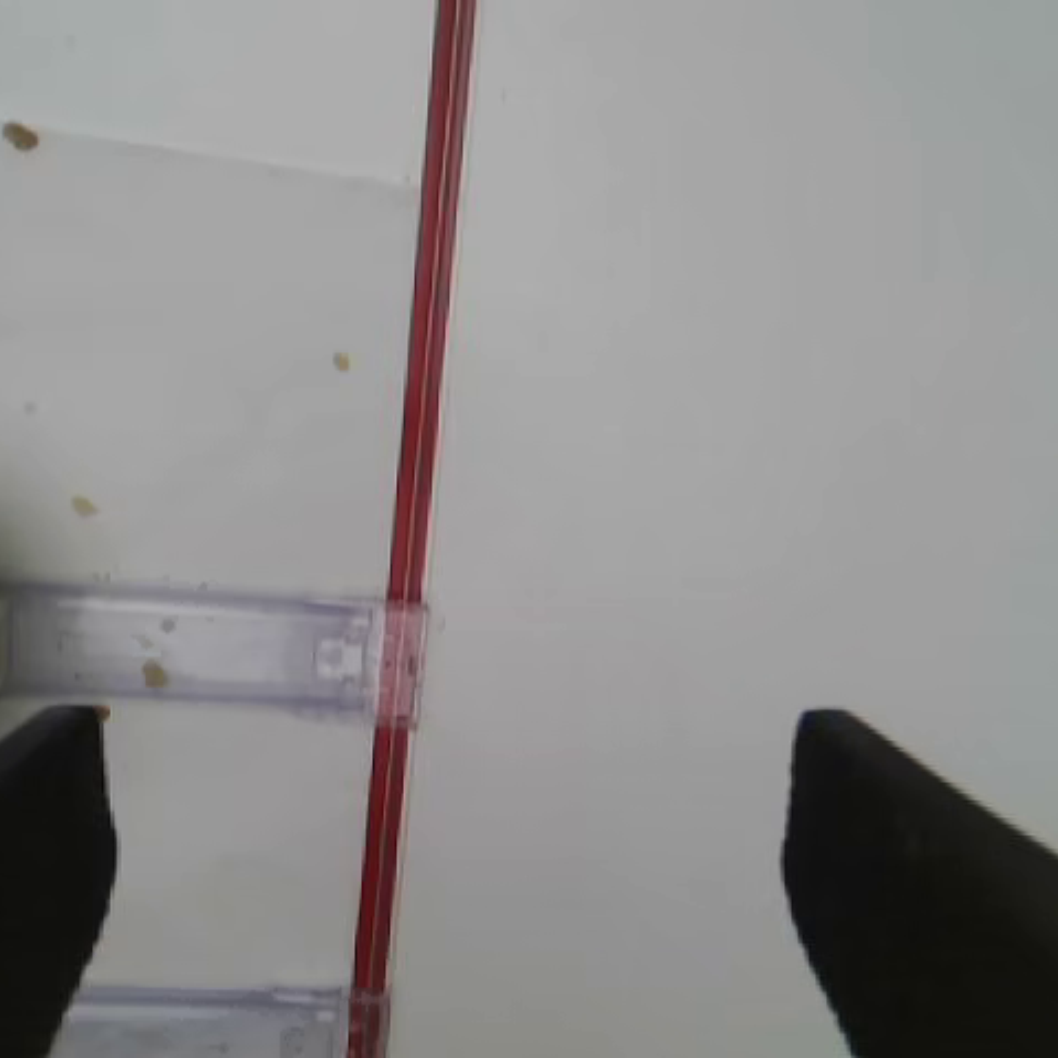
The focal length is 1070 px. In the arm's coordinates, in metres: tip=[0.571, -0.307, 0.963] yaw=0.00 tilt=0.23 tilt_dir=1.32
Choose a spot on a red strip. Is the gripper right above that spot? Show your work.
Red strip: pixel (424, 472)
Where the gripper would land: (406, 503)
Gap right in the picture ≈ 0.005 m
Gap up in the picture ≈ 0.009 m
Picture right, in the arm's axes = (cos(yaw), sin(yaw)) = (cos(0.00), sin(0.00)) = (1.000, 0.000)
Picture up, in the arm's axes = (-sin(yaw), cos(yaw)) = (0.000, 1.000)
Move = gap right × picture right + gap up × picture up = 0.005 × (1.000, 0.000) + 0.009 × (0.000, 1.000) = (0.005, 0.009) m
Target = tip + move = (0.571, -0.307) + (0.005, 0.009) = (0.576, -0.298) m
Distance to move = √(0.005² + 0.009²) = 0.010 m
Lined up (within 0.02 m)? 0.010 < 0.02, so yes
